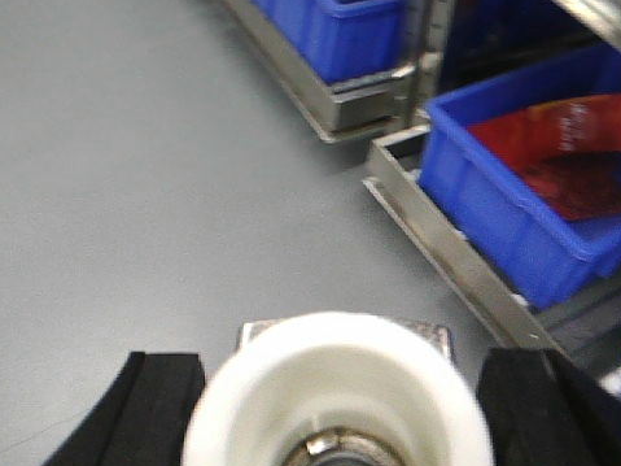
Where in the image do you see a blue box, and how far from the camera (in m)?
[547, 242], 0.945 m

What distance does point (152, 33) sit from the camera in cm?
188.1

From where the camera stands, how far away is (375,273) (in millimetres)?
1342

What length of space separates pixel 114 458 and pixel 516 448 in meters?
0.06

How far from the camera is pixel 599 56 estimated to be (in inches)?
47.75

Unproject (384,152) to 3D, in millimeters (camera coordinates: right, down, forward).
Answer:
(138, -151, 1192)

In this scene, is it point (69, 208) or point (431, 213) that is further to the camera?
point (69, 208)

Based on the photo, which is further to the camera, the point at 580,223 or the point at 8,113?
the point at 8,113

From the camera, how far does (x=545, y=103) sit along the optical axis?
4.000 feet

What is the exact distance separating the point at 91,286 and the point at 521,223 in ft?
2.77

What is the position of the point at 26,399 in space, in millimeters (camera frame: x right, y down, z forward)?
(-496, 291, 1164)

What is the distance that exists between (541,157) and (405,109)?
0.906 feet

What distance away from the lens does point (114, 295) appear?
1303 mm

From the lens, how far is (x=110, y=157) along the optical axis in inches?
61.15

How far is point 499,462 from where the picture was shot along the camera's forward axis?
0.11 m

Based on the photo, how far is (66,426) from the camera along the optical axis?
1138 millimetres

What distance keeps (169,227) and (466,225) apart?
0.66 m

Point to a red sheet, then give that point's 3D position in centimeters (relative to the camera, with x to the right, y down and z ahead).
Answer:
(581, 147), at (50.0, -15.8, 116.5)

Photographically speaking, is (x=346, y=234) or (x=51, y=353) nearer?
(x=51, y=353)
